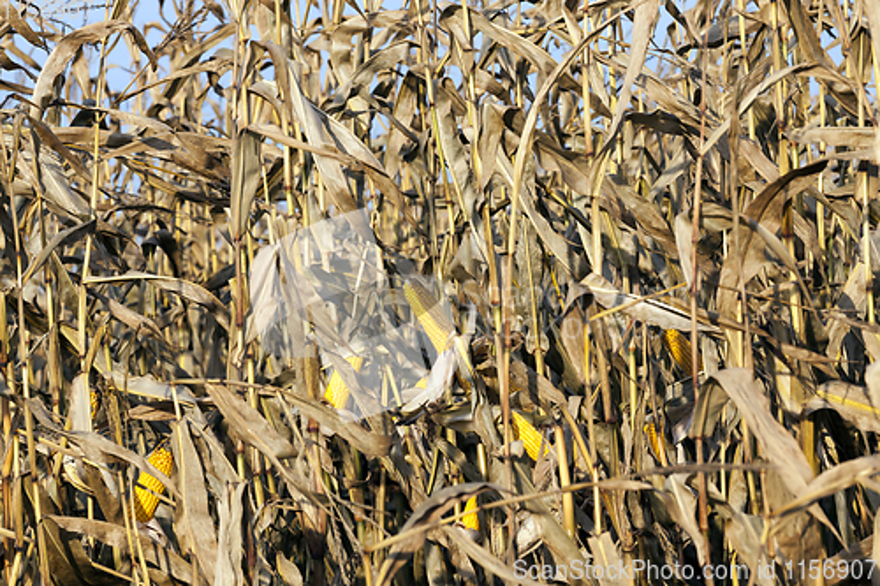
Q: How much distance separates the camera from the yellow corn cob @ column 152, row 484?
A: Depth: 1.69m.
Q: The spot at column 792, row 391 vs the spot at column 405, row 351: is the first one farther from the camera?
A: No
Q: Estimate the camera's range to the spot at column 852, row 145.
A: The camera is 1.44m from the spot at column 852, row 145.
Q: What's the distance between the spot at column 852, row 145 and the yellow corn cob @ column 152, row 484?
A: Roughly 1.19m.
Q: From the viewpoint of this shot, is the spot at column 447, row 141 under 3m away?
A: Yes
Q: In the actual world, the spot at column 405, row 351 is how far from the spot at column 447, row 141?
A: About 0.38m, straight-line.
